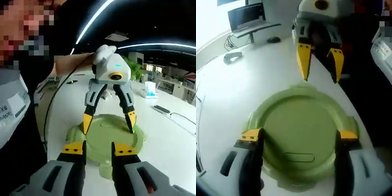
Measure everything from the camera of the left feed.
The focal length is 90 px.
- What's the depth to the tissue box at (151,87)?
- approximately 633 millimeters
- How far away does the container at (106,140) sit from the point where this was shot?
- approximately 179 millimeters
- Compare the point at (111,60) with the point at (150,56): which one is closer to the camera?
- the point at (111,60)
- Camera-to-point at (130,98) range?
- approximately 209 millimeters
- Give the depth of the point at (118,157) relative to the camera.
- approximately 69 millimeters
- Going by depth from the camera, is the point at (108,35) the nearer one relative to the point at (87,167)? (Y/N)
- N
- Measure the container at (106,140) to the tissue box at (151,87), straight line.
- approximately 655 millimeters
